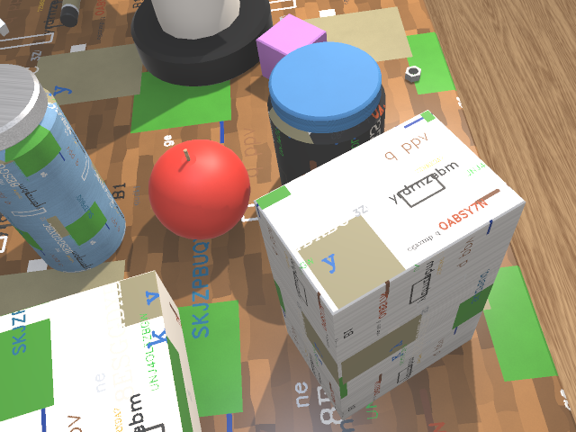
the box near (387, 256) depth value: 0.246 m
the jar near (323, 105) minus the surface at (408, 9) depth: -0.215 m
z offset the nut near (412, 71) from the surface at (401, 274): 0.284 m
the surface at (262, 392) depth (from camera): 0.377 m
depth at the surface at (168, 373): 0.328 m
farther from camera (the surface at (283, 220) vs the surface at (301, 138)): The surface at (301, 138)
